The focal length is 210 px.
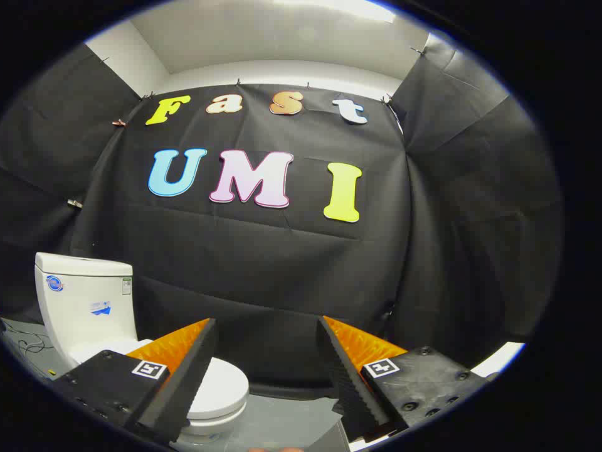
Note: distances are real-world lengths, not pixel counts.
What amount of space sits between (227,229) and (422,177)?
96.4cm

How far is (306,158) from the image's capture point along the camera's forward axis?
0.948 meters

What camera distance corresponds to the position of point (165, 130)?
996mm

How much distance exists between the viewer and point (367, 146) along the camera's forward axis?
3.268ft

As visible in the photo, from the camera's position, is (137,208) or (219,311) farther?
(137,208)

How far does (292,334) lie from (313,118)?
126.1 cm

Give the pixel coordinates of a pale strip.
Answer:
(500, 358)

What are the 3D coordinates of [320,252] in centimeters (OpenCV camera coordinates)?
(7.9, 12.2, 82.3)

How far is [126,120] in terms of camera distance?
0.980 meters

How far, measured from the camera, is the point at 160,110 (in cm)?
105.8

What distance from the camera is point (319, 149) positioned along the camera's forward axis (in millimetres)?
969

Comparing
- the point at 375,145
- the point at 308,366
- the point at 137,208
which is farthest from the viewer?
the point at 375,145

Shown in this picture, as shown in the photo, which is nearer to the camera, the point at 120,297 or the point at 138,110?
the point at 120,297

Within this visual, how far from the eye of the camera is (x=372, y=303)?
2.542 ft

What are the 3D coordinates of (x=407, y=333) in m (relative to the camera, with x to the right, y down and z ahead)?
(0.468, 0.495, 0.659)

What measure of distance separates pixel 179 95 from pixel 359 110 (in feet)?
4.570

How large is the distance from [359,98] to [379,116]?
0.777 feet

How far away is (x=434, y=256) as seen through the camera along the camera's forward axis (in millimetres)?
710
